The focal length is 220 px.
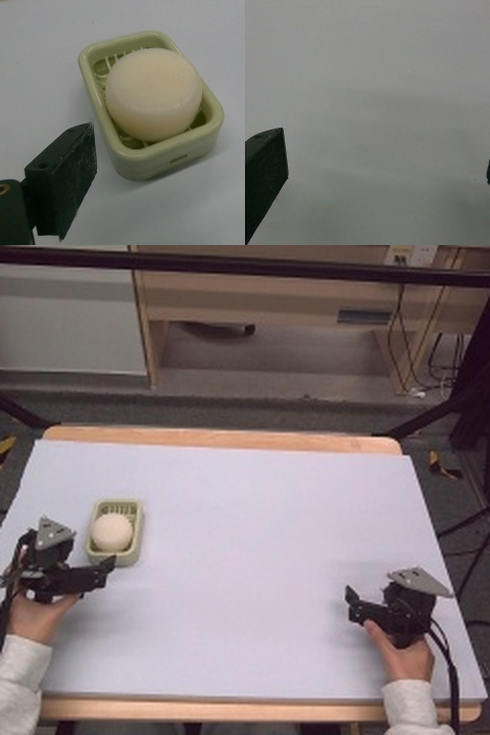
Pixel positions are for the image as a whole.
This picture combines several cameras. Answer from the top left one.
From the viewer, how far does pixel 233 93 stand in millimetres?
196

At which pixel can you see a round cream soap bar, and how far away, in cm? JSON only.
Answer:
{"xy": [153, 100], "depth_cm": 13.8}

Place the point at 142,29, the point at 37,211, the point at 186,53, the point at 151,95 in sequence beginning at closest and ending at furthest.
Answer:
the point at 37,211
the point at 151,95
the point at 186,53
the point at 142,29

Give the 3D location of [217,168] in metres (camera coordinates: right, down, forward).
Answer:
(0.071, 0.035, 0.158)

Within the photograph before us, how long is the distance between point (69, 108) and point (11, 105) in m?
0.054

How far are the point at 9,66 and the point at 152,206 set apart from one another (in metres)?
0.202

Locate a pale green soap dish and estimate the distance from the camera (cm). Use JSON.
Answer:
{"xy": [206, 131], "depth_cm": 14.2}

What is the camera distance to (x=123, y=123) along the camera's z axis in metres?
0.147

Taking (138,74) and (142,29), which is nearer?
(138,74)

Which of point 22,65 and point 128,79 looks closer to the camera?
point 128,79

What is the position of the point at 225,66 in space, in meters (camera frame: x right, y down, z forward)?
(0.106, -0.058, 0.216)

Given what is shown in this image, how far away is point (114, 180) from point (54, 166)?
100 millimetres

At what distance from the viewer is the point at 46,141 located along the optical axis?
0.190 meters

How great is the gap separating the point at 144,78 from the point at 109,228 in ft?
0.331

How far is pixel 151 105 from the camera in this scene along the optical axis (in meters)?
0.137

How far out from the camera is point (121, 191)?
0.521 feet

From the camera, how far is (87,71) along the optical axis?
0.611ft

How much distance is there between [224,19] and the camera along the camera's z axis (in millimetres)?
262

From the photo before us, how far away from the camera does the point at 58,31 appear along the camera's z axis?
0.902 ft
